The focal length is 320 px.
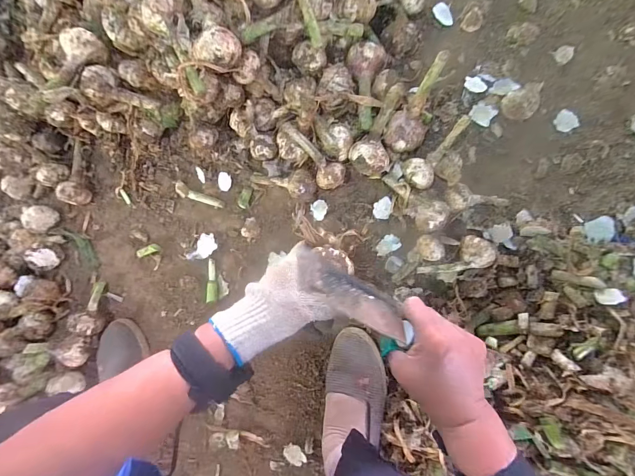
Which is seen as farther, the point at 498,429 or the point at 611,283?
the point at 611,283

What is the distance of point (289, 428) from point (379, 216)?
384 mm

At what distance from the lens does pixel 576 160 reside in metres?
0.480

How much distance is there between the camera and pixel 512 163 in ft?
1.642

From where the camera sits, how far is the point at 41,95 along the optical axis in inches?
18.47

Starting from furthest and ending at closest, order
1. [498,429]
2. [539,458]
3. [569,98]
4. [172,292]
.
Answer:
[172,292], [569,98], [539,458], [498,429]

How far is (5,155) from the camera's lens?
1.937ft

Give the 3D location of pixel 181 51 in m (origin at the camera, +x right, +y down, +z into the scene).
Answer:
(-0.181, -0.248, 0.429)

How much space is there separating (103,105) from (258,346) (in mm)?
487

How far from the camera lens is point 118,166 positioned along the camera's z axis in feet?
2.014

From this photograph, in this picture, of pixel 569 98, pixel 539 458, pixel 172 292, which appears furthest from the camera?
pixel 172 292

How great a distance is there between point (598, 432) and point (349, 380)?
302mm

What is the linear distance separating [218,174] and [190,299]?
239 millimetres

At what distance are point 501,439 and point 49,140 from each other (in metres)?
0.828

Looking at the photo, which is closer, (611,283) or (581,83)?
(611,283)

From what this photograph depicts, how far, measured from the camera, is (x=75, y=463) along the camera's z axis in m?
0.233

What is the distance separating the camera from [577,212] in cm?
47.1

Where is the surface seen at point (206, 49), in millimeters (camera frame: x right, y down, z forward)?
(-143, -242, 415)

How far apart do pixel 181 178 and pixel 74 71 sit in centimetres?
21.7

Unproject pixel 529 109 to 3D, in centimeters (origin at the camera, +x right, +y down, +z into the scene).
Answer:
(31.1, -18.8, 47.2)

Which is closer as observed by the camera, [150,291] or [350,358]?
[350,358]

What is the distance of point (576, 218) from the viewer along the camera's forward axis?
1.538 ft

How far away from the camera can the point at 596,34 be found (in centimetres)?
49.7
